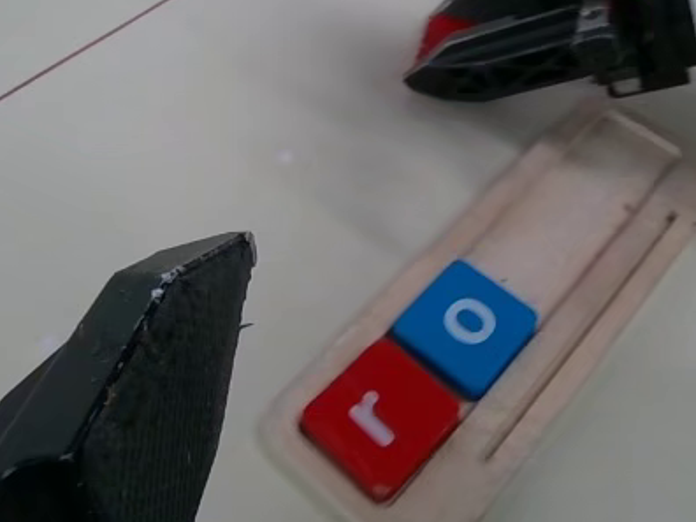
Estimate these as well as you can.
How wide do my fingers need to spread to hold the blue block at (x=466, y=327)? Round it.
3 cm
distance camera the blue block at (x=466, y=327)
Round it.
20 cm
